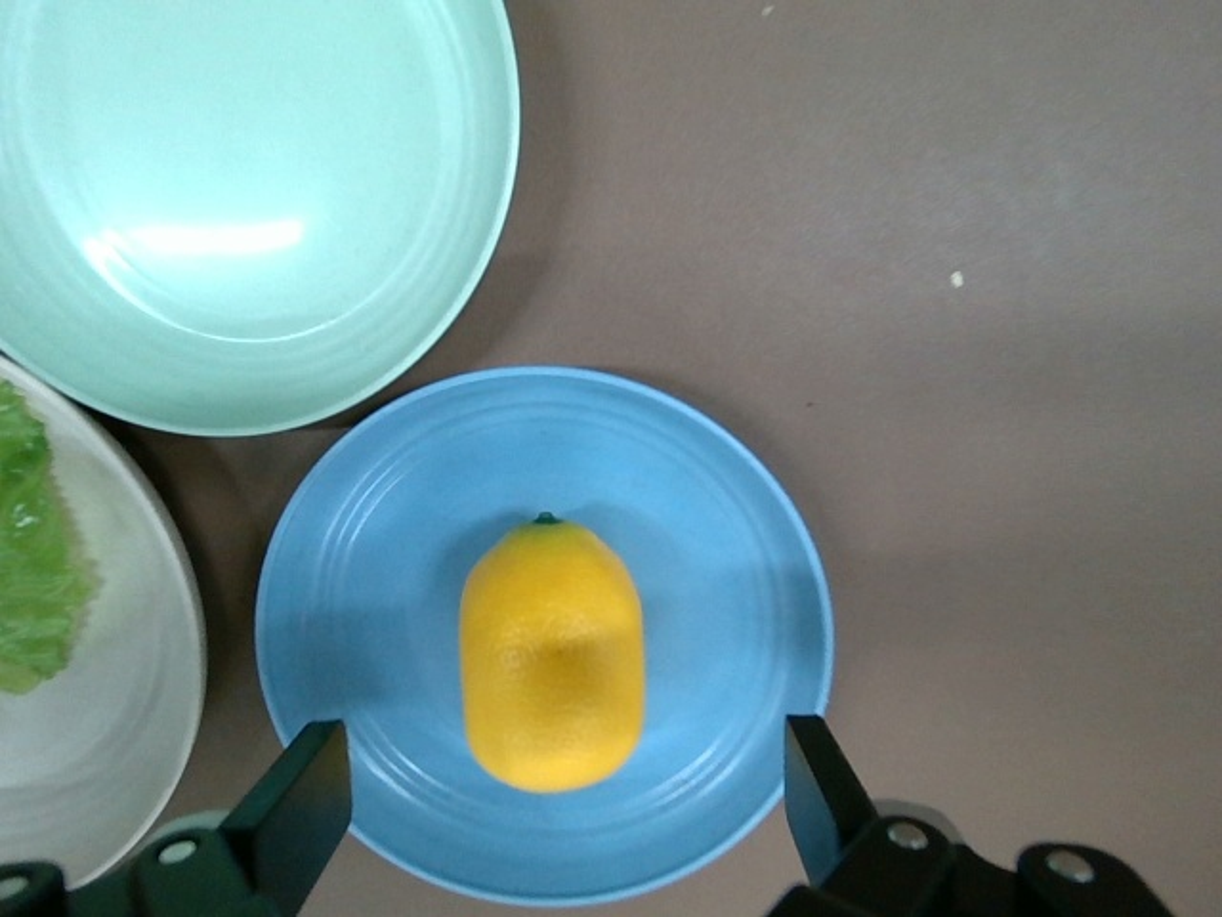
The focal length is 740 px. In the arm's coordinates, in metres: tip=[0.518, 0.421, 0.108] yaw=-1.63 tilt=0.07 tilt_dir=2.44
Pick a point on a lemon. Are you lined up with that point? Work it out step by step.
Lemon: at (548, 621)
Where the gripper would land: (583, 642)
Gap right in the picture: about -0.009 m
Gap up in the picture: about 0.006 m
Picture right, in the arm's axes = (cos(yaw), sin(yaw)) = (cos(-1.63), sin(-1.63)) = (-0.059, -0.998)
Picture up, in the arm's axes = (-sin(yaw), cos(yaw)) = (0.998, -0.059)
Move = gap right * picture right + gap up * picture up = -0.009 * (-0.059, -0.998) + 0.006 * (0.998, -0.059) = (0.007, 0.009) m
Goal = tip + move = (0.518, 0.421) + (0.007, 0.009) = (0.525, 0.430) m
Distance to move = sqrt(0.007^2 + 0.009^2) = 0.011 m
Lined up (within 0.02 m)? 0.011 < 0.02, so yes
